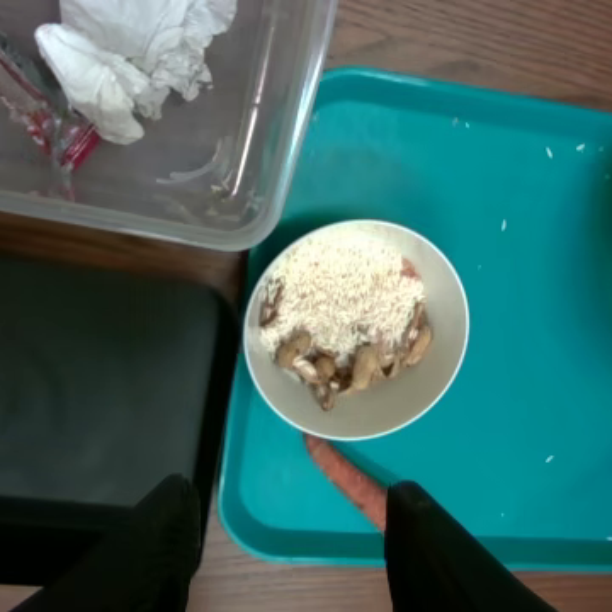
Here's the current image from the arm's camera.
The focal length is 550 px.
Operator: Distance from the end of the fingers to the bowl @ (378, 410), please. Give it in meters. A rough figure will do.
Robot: Something like 0.23 meters.
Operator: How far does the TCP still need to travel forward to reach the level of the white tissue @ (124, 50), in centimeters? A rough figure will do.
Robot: 20 centimeters from the fingertips.
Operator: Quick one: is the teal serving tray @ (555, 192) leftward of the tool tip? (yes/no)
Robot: no
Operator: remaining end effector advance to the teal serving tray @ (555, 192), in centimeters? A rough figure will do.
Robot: It's 26 centimeters.
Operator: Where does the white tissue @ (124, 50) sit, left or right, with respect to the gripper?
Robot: Left, judging by the image.
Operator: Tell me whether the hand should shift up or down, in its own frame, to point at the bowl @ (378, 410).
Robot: In gripper coordinates, the vertical direction toward the bowl @ (378, 410) is down.
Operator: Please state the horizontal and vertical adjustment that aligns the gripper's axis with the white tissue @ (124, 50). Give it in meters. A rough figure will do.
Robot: Move 0.08 meters to the left and 0.07 meters up.
